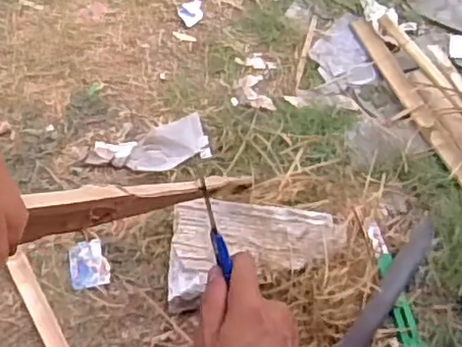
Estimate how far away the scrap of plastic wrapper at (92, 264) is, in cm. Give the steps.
Endpoints: (92, 238), (92, 289)
Real span ~ 6.7 cm
Span in the image = 289 - 238 = 51 px
Focal length ~ 620 px
Distance from the camera = focal length * real span / span in the image = 620 * 6.7 / 51 = 81.5 cm
